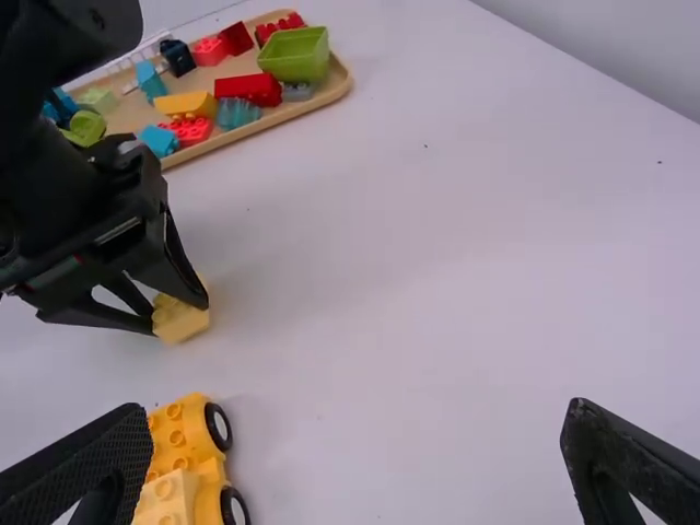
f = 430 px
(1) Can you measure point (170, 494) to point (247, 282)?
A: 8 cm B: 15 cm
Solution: B
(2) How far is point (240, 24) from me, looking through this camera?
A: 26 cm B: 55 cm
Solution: B
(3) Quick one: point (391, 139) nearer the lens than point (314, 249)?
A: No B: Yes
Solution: A
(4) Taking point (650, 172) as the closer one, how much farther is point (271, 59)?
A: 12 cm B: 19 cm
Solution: A
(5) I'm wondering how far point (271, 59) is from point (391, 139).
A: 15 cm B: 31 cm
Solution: A
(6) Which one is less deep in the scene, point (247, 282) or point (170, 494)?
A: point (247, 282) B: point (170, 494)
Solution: B
